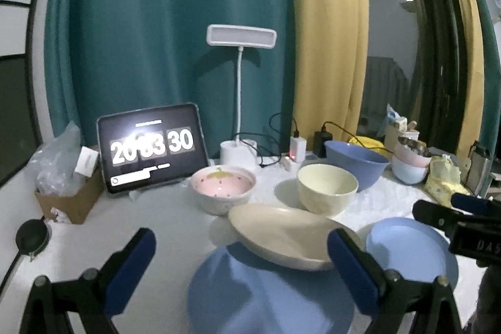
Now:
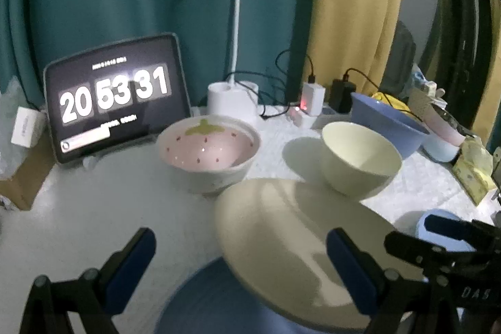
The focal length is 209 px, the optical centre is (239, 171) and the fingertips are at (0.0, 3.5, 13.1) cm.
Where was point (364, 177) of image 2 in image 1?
[328, 200]
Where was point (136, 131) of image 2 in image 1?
[169, 175]
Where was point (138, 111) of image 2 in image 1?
[171, 160]
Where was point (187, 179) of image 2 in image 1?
[210, 203]
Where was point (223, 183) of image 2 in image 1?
[232, 205]
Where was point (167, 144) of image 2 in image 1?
[195, 183]
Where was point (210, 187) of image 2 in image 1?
[224, 208]
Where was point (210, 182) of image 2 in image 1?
[224, 204]
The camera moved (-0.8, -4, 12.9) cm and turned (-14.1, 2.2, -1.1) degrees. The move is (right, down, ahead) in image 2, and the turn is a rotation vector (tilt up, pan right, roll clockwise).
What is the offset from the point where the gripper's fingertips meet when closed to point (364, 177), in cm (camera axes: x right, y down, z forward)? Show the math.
In image 1: (328, 200)
Lens distortion: too large to triangulate
Estimated depth ≈ 19.3 cm
Right of the camera ≈ 13.3 cm
Down from the camera ≈ 0.5 cm
From the fingertips = (right, down, depth) − fingertips = (13.3, 0.5, 19.3) − (0.0, 3.5, 13.1) = (13.3, -3.0, 6.2) cm
Between the fingers? no
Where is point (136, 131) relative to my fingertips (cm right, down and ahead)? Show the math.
In image 1: (169, 175)
Lens distortion: too large to triangulate
Estimated depth ≈ 29.7 cm
Right of the camera ≈ -16.2 cm
Down from the camera ≈ -6.4 cm
From the fingertips = (right, down, depth) − fingertips = (-16.2, -6.4, 29.7) − (0.0, 3.5, 13.1) = (-16.2, -9.9, 16.6) cm
Between the fingers? no
